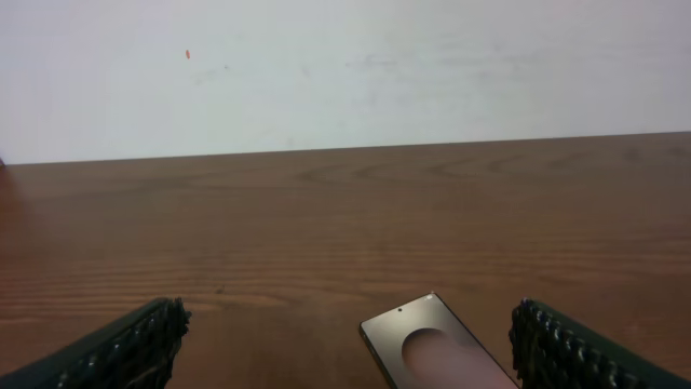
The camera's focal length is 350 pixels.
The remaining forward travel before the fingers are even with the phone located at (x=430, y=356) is 111 mm.
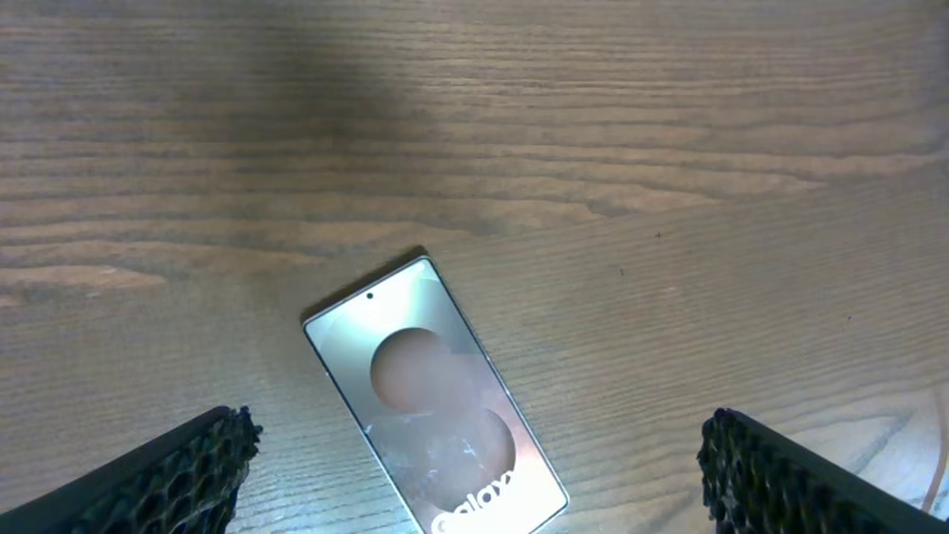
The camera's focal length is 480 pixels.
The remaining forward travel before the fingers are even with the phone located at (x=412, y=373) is 135 mm.
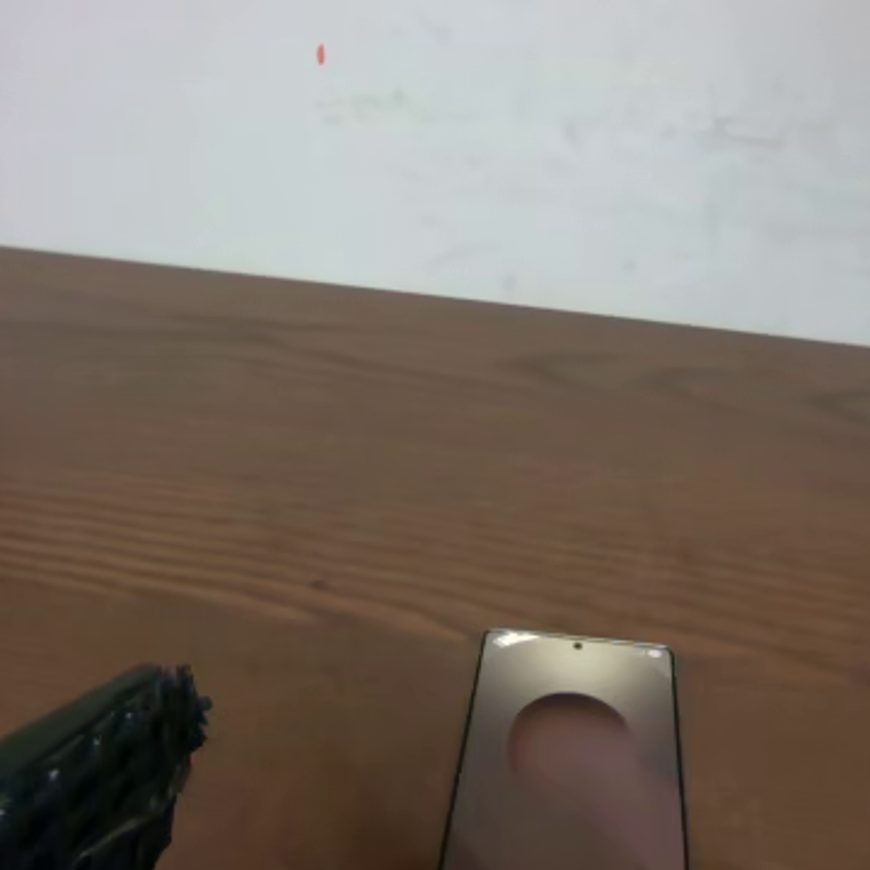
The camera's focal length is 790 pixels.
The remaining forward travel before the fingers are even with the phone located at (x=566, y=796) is 113 mm.
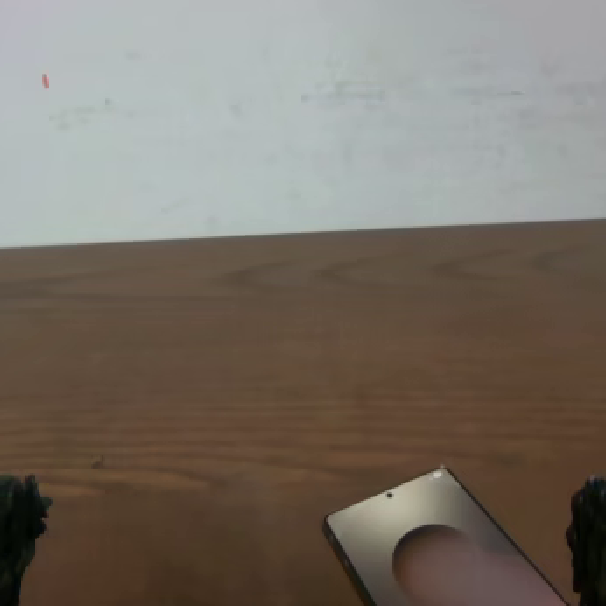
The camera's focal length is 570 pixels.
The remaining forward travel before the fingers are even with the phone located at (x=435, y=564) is 114 mm.
